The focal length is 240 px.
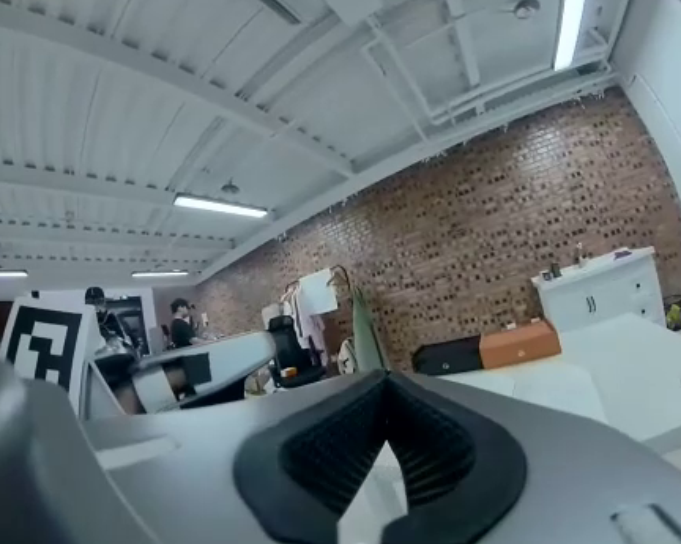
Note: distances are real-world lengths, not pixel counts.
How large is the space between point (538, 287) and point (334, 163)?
8.403 ft

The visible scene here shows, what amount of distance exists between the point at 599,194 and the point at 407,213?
79.87 inches

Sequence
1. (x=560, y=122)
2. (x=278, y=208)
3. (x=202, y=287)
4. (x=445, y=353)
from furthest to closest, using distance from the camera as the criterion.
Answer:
(x=202, y=287)
(x=278, y=208)
(x=560, y=122)
(x=445, y=353)

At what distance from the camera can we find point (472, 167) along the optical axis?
208.7 centimetres

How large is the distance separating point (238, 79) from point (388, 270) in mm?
2362

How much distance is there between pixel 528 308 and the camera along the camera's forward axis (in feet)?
5.963

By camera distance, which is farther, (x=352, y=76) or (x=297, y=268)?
(x=297, y=268)

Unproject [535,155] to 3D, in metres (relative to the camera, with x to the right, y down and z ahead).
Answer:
(1.871, -1.153, 1.680)

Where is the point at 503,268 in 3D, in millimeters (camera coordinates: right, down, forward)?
(1565, -13, 1956)

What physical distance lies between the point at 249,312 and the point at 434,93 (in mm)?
4489

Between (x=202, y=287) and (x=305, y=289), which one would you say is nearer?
(x=305, y=289)

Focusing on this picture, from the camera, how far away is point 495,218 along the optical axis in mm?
1978

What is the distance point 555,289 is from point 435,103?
2.169 m

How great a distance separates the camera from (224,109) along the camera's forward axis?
1.585m

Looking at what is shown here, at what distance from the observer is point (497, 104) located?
6.021ft

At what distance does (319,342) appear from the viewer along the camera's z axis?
288.2cm

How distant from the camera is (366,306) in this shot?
2.566 m

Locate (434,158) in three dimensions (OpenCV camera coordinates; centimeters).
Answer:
(101.3, -127.5, 233.3)

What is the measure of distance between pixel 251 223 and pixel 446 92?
3698mm

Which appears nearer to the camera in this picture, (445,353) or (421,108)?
(445,353)

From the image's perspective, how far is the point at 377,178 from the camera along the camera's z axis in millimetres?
2766

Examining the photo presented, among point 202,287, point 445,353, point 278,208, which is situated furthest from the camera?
point 202,287

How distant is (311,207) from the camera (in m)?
3.425
